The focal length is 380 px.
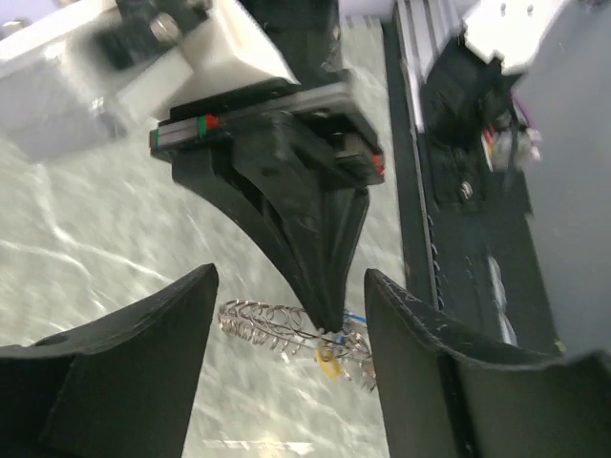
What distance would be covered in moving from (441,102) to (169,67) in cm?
41.0

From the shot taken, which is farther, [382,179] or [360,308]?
[360,308]

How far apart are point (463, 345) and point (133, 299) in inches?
17.23

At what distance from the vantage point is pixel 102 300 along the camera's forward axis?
44.2 cm

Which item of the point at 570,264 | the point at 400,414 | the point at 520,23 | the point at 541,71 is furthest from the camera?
the point at 541,71

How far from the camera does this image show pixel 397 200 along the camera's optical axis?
469 millimetres

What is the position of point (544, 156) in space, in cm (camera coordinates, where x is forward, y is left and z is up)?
(47.3, -30.7, 9.6)

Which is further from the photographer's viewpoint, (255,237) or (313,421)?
(313,421)

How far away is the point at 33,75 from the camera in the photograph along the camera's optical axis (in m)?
0.079

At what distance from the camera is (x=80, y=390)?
0.061m

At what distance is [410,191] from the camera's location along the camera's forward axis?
1.554 feet

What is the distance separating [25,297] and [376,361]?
1.604 ft

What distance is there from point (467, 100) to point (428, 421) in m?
0.372

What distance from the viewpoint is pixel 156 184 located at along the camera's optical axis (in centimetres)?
50.2

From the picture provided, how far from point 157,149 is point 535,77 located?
0.575 m

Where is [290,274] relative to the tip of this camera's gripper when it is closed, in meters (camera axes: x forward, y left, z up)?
(0.030, 0.001, -0.003)

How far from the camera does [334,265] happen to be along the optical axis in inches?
7.39

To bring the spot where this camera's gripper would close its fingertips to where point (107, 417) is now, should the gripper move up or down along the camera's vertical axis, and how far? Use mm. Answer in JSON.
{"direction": "down", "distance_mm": 17}

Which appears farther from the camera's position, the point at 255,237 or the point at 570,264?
the point at 570,264

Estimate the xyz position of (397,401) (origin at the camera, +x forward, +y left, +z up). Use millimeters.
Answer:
(97, -24, -45)

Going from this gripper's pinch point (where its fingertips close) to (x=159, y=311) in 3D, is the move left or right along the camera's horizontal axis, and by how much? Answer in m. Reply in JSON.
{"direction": "left", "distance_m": 0.031}

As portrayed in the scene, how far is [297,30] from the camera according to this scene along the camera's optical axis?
15.3 centimetres

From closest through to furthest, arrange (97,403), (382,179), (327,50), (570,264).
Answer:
(97,403) → (327,50) → (382,179) → (570,264)

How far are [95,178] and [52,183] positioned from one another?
0.063 metres

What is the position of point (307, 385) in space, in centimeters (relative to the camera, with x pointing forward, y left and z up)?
(38.9, -0.4, -16.1)

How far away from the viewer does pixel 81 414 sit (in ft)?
0.203

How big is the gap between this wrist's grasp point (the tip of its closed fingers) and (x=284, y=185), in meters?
0.037
